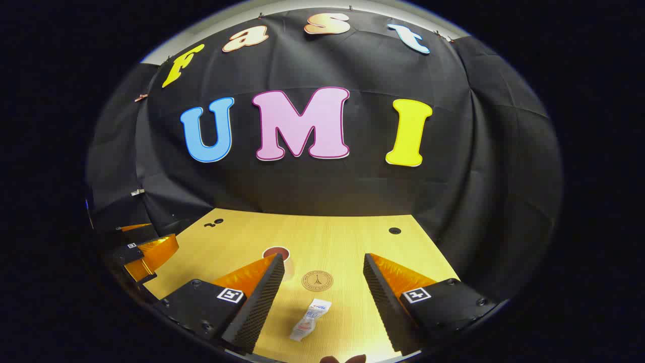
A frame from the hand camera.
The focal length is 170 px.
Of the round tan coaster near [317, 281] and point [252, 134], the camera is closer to the round tan coaster near [317, 281].
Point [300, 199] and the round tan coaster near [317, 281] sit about 413 millimetres from each other.
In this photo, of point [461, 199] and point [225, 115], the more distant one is point [461, 199].
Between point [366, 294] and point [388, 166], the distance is 530 millimetres.
